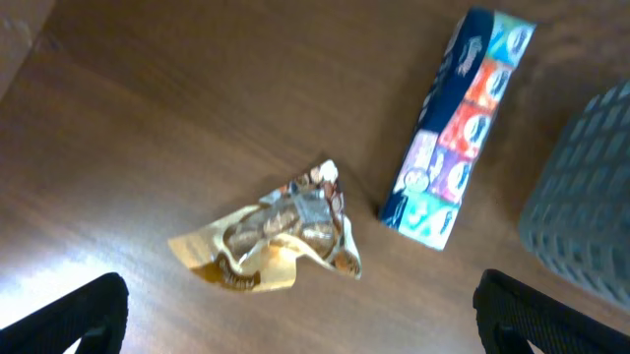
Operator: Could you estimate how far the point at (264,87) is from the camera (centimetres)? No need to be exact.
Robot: about 41 cm
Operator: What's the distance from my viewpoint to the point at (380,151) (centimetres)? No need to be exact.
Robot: about 40 cm
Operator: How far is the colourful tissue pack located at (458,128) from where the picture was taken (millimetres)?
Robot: about 347 mm
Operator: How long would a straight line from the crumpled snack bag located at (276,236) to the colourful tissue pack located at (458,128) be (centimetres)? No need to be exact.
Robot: about 23 cm
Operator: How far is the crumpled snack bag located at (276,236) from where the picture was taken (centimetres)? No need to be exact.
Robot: about 36 cm
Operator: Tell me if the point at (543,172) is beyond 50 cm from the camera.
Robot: no
